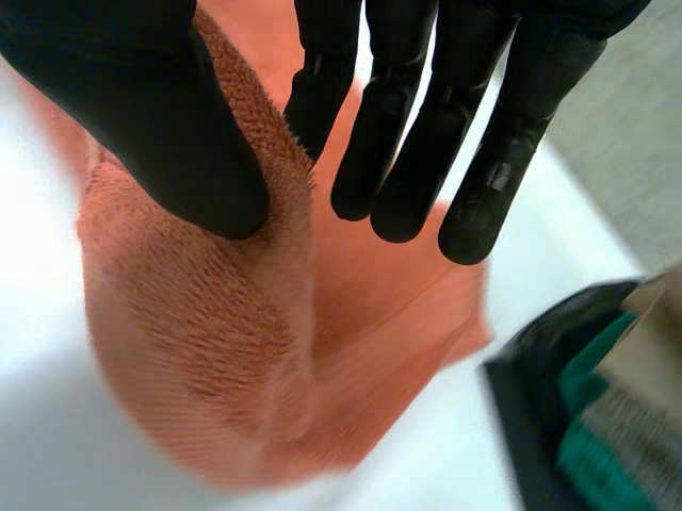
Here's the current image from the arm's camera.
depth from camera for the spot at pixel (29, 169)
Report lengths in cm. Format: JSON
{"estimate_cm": 20.0}
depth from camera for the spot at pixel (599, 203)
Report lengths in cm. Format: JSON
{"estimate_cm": 58.7}
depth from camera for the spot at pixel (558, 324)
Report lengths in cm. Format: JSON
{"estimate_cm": 32.1}
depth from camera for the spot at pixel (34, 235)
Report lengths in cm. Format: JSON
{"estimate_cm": 18.8}
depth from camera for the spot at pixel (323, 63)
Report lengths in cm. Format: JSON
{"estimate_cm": 13.4}
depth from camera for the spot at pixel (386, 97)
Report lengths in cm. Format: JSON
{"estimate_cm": 13.3}
